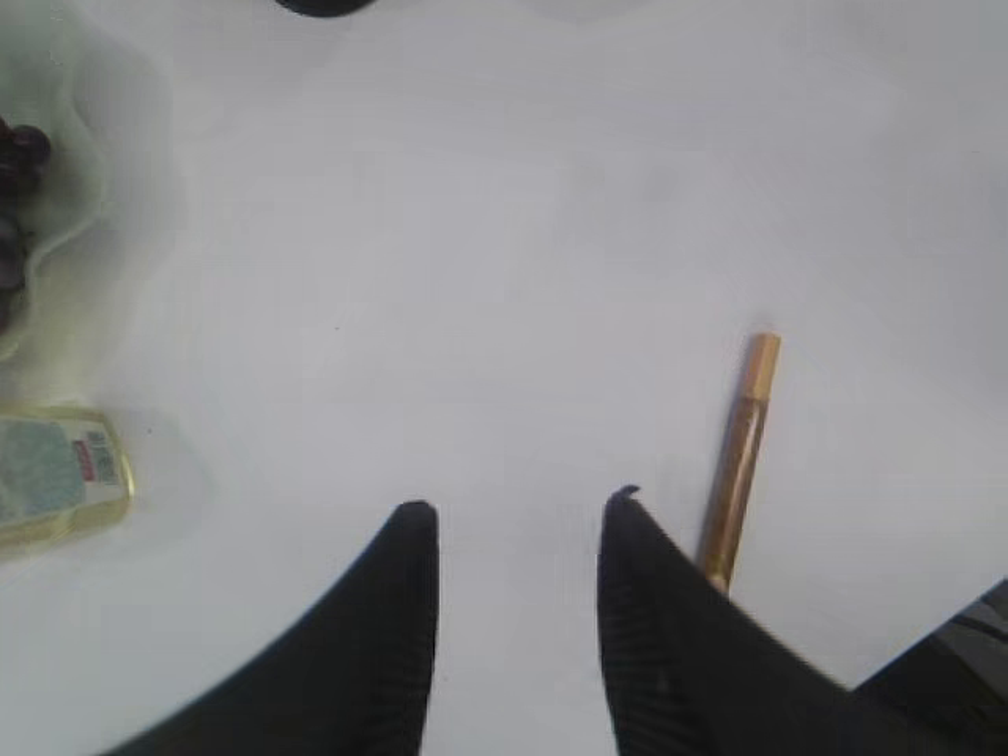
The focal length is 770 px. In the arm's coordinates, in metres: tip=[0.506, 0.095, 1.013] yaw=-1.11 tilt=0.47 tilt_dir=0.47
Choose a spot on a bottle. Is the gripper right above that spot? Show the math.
Bottle: at (65, 468)
Spot straight below the gripper: (514, 471)
Offset right in the picture ≈ -0.180 m
Offset up in the picture ≈ 0.004 m
Picture right, in the arm's axes = (cos(yaw), sin(yaw)) = (cos(-1.11), sin(-1.11)) = (0.445, -0.896)
Picture up, in the arm's axes = (-sin(yaw), cos(yaw)) = (0.896, 0.445)
Move = offset right · picture right + offset up · picture up = -0.180 · (0.445, -0.896) + 0.004 · (0.896, 0.445) = (-0.077, 0.163) m
Target = tip + move = (0.506, 0.095) + (-0.077, 0.163) = (0.429, 0.258) m
Distance to move = √((-0.077)² + 0.163²) = 0.180 m
Lined up (within 0.02 m)? 0.180 ≥ 0.02, so no
